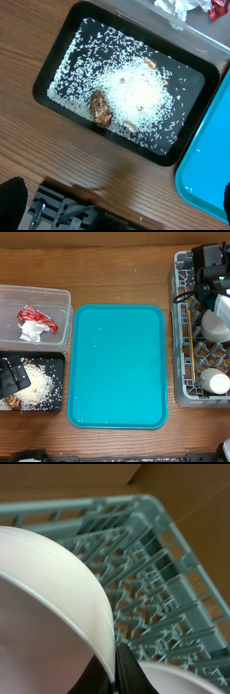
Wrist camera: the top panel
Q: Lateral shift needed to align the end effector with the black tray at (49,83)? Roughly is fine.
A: Left: 14 centimetres.
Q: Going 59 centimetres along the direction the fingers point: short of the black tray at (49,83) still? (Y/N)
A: N.
